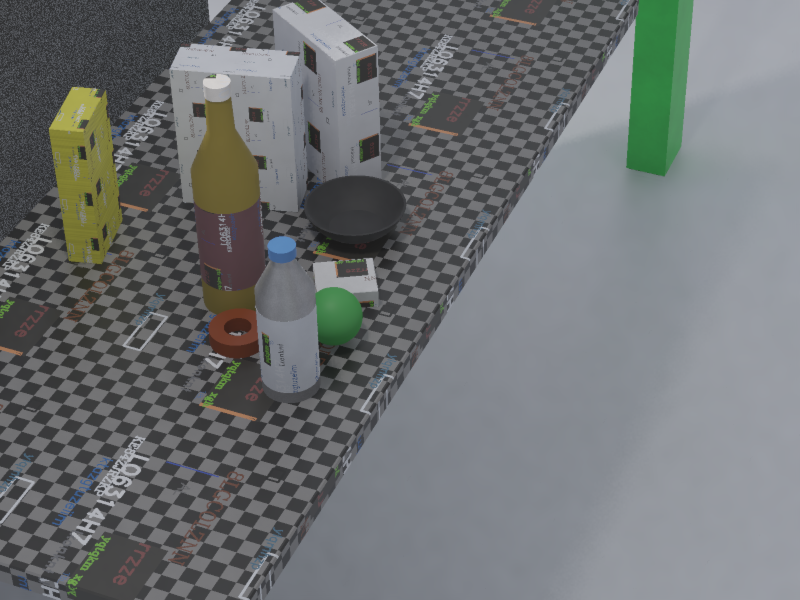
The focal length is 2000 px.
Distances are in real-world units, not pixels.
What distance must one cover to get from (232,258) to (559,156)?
1.582 meters

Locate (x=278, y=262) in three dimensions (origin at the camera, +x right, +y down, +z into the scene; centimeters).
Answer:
(-12.8, -4.0, 211.8)

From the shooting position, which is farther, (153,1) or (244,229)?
(153,1)

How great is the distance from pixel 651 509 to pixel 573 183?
854 mm

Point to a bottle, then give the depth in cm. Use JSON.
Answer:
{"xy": [226, 206], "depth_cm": 223.7}

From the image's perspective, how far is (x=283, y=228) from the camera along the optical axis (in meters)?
2.472

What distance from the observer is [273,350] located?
217.5 centimetres

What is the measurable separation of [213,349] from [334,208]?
29.1 centimetres

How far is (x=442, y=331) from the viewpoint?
11.073 feet

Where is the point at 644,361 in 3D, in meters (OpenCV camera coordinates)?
(0.403, 0.101, 3.305)

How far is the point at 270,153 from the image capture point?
8.027ft

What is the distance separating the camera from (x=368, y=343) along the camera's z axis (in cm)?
229.7

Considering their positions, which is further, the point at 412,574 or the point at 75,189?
the point at 412,574

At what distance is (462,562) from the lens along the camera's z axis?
9.706ft

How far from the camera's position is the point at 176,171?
8.436ft

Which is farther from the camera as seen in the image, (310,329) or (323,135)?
(323,135)

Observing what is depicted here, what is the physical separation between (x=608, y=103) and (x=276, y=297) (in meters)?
1.894

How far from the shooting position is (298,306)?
2.138m
